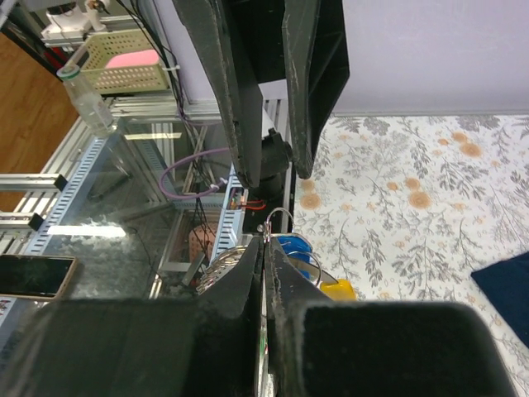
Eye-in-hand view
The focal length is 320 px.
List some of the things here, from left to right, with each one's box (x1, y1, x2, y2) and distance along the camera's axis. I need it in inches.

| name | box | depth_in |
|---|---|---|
| black smartphone | [0, 255, 77, 300] | 22.2 |
| clear glass bottle | [57, 65, 117, 138] | 29.2 |
| beige plastic basket | [82, 29, 169, 94] | 40.4 |
| pink sponge | [105, 50, 160, 69] | 37.2 |
| dark blue cloth | [471, 252, 529, 347] | 18.2 |

